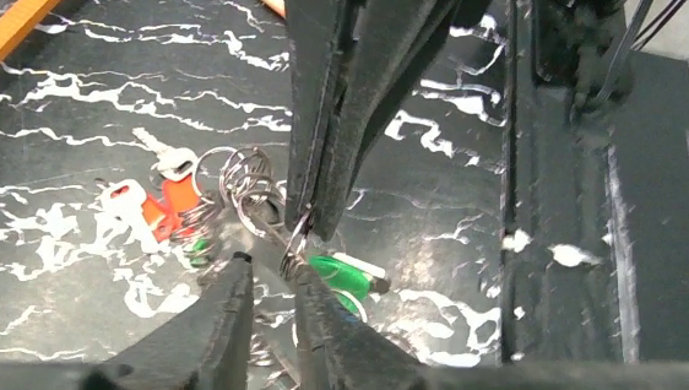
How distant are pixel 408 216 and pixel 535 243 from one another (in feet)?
0.27

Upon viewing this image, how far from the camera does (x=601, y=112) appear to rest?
398 mm

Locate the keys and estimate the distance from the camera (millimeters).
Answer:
(180,202), 320 millimeters

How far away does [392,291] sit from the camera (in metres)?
0.32

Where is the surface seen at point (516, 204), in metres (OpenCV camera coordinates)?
(0.110, 0.006, 0.359)

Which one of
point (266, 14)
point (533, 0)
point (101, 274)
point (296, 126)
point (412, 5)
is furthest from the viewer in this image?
point (533, 0)

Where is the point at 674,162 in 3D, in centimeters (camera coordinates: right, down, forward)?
(22.2, -2.2, 38.7)

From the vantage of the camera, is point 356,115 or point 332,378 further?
point 356,115

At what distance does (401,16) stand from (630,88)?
0.35 meters

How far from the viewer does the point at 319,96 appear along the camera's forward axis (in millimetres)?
132

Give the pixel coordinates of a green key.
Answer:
(340, 271)

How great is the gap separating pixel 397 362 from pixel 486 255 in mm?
269

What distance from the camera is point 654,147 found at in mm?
391

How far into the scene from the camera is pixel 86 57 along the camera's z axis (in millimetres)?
364

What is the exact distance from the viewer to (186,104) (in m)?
0.36

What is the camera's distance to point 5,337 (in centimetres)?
27.3

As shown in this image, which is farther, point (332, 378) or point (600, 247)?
point (600, 247)

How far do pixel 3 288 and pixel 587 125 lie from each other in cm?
39.6

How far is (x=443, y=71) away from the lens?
39.9cm

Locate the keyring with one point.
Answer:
(248, 178)
